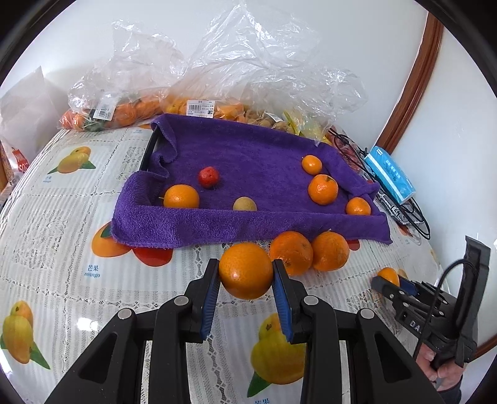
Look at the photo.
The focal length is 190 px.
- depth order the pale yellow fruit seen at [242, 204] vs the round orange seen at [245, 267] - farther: pale yellow fruit
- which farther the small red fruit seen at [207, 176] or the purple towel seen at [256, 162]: purple towel
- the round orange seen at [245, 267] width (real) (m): 0.029
